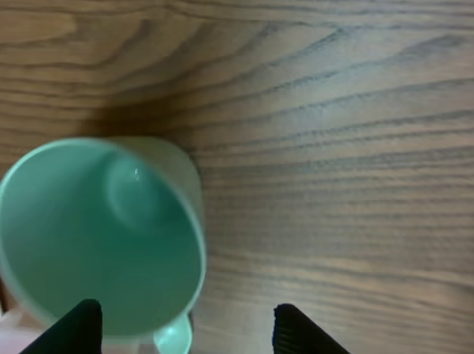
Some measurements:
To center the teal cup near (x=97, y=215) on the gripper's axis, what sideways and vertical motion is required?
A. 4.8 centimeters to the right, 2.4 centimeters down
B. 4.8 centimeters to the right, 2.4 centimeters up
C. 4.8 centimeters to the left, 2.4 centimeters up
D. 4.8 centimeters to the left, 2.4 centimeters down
D. 4.8 centimeters to the left, 2.4 centimeters down
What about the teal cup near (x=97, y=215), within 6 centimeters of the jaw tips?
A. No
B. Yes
A. No
